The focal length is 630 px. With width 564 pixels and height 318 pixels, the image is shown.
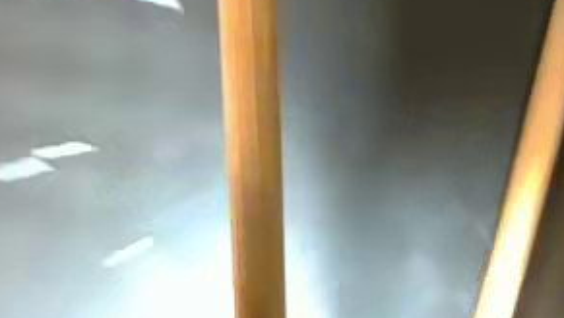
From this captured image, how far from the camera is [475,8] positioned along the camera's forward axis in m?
0.130

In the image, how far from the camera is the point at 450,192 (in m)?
0.138

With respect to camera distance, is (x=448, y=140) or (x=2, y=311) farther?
(x=2, y=311)

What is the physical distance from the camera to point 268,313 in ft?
0.277

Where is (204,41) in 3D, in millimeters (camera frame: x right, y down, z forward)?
(-17, -26, 141)

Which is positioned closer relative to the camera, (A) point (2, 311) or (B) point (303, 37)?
(B) point (303, 37)

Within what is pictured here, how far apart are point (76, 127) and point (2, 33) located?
1.09 inches

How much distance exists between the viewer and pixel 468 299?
0.463 ft

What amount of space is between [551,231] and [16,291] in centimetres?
13.1

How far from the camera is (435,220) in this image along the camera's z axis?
0.139 metres

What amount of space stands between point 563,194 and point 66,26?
0.116m

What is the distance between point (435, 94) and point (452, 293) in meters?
0.045

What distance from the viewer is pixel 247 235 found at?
83mm

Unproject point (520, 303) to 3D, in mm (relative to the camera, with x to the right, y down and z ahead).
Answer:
(53, 32, 139)

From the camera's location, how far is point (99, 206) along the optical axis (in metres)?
0.152

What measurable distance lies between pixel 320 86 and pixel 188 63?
3.0cm

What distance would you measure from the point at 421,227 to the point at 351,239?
1.6 cm

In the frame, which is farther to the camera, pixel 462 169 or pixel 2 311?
pixel 2 311

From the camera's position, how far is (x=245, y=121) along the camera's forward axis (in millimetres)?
81

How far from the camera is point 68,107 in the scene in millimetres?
149

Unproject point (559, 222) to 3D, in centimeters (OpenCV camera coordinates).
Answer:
(5.9, 1.4, 13.4)
